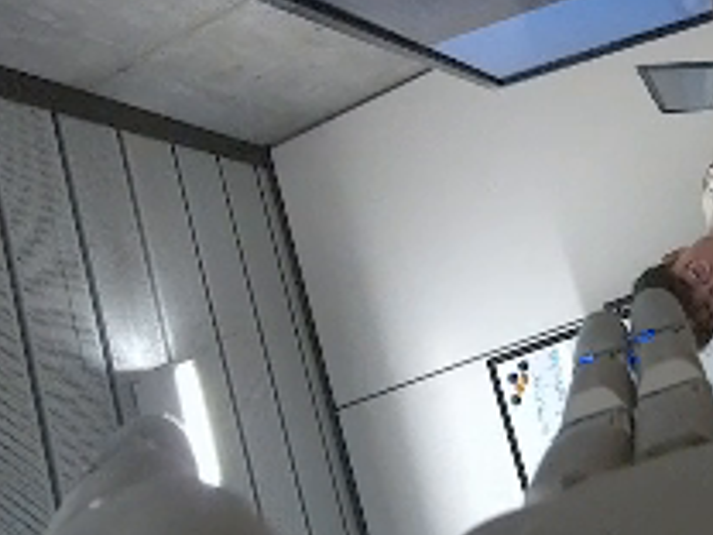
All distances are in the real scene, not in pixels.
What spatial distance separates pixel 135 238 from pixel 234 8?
0.595 metres

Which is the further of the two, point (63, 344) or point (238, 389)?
point (238, 389)

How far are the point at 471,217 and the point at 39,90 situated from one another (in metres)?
1.193

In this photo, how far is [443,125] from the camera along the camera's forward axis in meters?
2.437

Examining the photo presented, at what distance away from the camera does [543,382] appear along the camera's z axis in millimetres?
2128

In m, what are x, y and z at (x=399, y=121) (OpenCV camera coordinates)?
(0.157, -0.443, 2.516)

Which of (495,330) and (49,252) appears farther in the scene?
(495,330)

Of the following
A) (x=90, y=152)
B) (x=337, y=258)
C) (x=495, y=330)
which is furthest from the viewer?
(x=337, y=258)

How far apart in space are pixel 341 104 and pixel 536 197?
0.733m

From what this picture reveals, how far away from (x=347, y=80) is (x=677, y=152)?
3.390 feet

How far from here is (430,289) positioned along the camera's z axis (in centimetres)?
241.9

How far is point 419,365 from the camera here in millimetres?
2419

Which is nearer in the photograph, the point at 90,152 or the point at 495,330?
the point at 90,152

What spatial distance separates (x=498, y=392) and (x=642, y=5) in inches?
57.53

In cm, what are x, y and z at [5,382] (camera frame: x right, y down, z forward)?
(-66.8, 20.7, 166.4)

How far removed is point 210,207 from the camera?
2.368 m

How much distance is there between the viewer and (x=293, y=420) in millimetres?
2345

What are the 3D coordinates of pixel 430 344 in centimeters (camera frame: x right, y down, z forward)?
(24.8, 22.3, 240.7)

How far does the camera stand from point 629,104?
7.069 feet

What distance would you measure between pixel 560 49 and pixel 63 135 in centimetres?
137.1

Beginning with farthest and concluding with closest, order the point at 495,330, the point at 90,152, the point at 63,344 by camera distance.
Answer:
the point at 495,330
the point at 90,152
the point at 63,344

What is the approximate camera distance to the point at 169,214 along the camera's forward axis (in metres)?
2.212

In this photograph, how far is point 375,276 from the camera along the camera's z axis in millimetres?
2516
